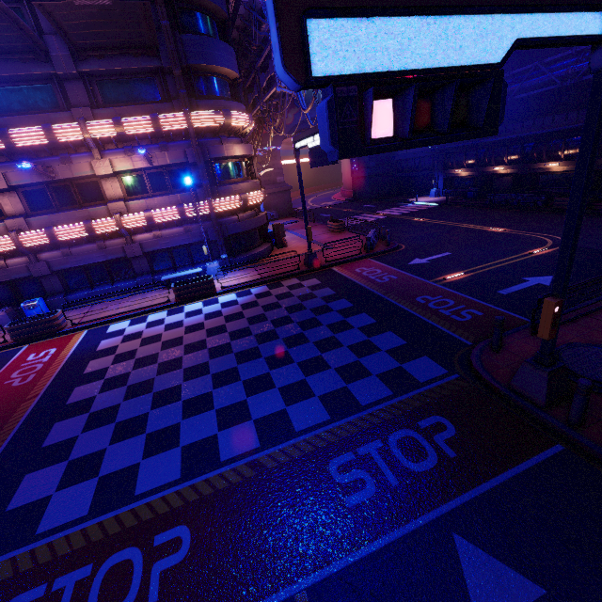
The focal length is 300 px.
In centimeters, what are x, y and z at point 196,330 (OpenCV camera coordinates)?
(-463, 131, 1329)

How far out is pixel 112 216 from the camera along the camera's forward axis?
17531 millimetres

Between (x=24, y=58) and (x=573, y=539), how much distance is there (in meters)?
25.0

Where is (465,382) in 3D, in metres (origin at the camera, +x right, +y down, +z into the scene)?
(4.35, 2.16, 7.98)

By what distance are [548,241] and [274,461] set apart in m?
19.5

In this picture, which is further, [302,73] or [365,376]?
[365,376]

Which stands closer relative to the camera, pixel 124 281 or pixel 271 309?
pixel 271 309

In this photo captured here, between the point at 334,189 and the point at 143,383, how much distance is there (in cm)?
7783

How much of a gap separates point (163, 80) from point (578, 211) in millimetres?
20012

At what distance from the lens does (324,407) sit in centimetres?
789

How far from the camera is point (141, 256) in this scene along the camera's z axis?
19219mm

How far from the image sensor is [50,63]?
48.3ft

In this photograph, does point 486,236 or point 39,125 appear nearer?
point 39,125

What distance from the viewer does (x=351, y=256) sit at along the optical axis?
64.0 feet

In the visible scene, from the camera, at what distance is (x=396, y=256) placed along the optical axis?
1886 centimetres

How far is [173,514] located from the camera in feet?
19.3

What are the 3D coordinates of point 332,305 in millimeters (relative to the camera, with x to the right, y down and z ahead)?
(1426, 192, 13625)

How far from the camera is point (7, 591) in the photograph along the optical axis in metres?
5.09

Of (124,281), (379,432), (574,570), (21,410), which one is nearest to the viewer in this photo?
(574,570)

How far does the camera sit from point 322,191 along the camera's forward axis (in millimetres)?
79812

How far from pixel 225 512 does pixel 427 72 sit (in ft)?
25.4

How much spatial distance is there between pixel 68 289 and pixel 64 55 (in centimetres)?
1222

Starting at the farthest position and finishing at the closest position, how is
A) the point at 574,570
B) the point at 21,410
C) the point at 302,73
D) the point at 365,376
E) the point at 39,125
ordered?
the point at 39,125 > the point at 21,410 > the point at 365,376 > the point at 574,570 > the point at 302,73
